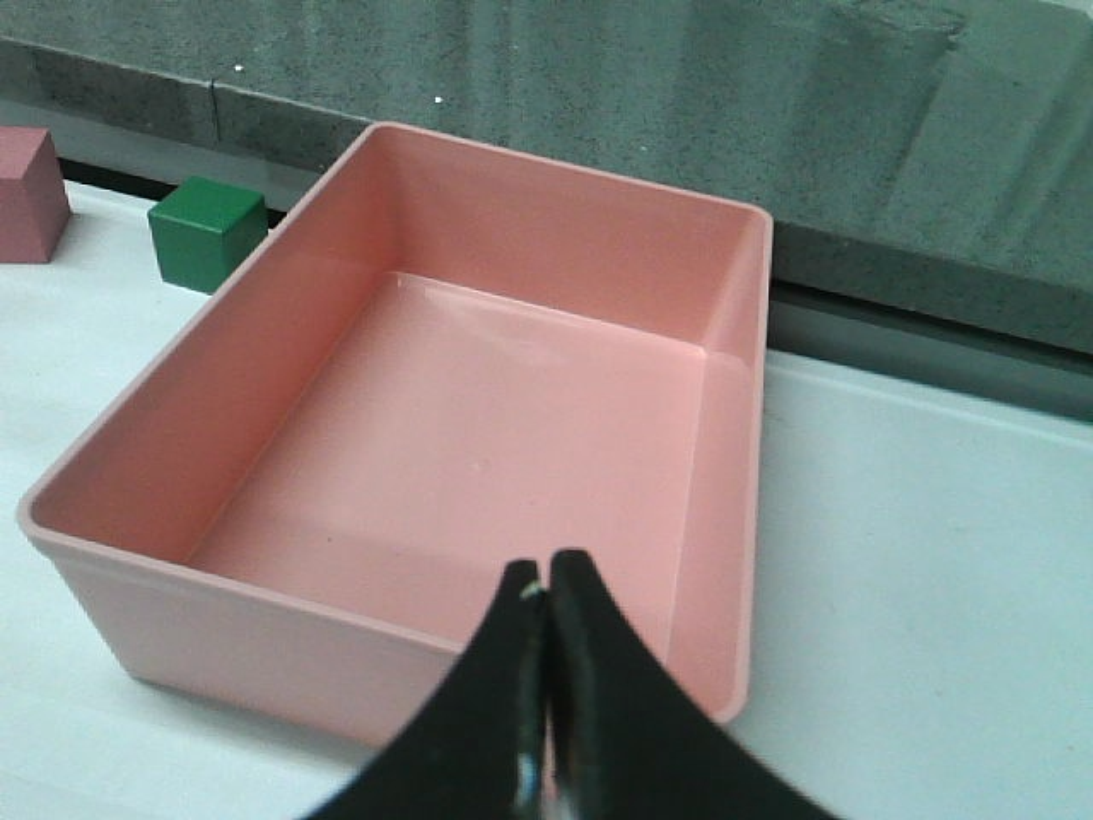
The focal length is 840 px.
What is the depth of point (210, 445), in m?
0.375
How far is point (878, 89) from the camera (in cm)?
67.4
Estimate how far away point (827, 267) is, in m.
0.505
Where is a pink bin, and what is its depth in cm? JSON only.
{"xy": [484, 357], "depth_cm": 50.5}
